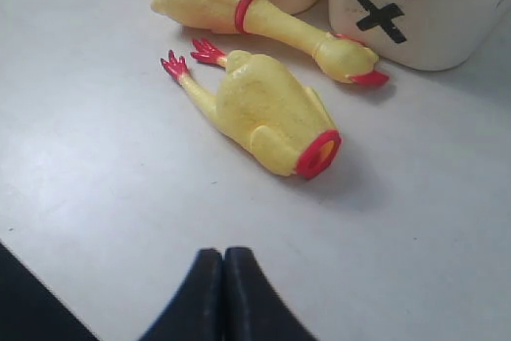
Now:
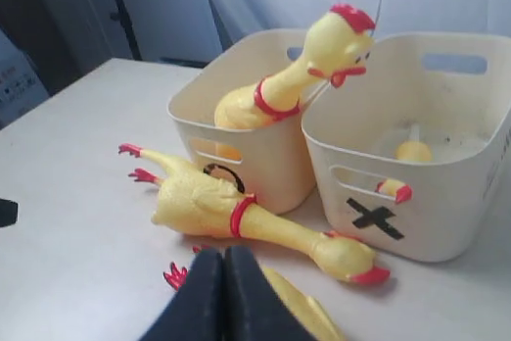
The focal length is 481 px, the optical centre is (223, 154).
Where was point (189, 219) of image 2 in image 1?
[191, 6]
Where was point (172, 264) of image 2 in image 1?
[171, 52]
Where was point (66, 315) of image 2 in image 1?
[61, 89]
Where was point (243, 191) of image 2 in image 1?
out of view
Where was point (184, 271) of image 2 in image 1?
[182, 61]
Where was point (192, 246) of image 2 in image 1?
[191, 38]
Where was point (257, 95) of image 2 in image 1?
out of view
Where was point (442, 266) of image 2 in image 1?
[440, 75]
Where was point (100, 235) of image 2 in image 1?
[95, 20]
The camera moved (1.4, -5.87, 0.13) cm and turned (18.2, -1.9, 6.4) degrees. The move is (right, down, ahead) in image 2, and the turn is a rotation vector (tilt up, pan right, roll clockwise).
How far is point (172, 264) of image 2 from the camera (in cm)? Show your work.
In image 1: (171, 52)
Lens distortion: small
With the camera's turn undone = (171, 52) rotated by (-18.2, 1.9, -6.4) degrees = (185, 212)
Parallax in y = 212 - 264 = -52 px
Pixels from centre = 212 - 154 = 58 px
Depth = (focal length · move down - pixels from centre · move ahead) / parallax = (481 · (-5.87) - 58 · 0.13) / (-52) = (-2823.47 - 7.54) / (-52) = -2831.01 / (-52) = 54.4 cm
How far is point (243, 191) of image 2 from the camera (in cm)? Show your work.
In image 1: out of view, so can't triangulate
Estimated depth ≈ 57.0 cm
